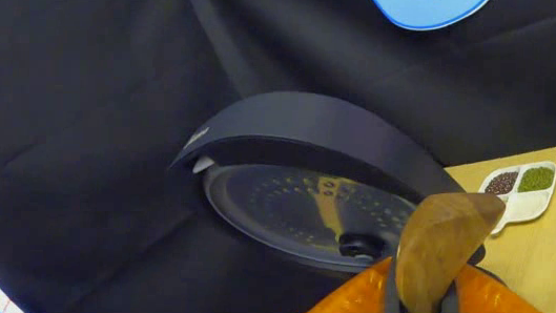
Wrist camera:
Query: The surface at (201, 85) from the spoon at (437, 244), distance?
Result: roughly 111.7 cm
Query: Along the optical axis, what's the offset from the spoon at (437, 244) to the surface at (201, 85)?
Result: roughly 102.9 cm
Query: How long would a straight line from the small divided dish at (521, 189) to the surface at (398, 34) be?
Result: roughly 44.1 cm
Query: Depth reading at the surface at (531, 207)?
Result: roughly 41.2 cm
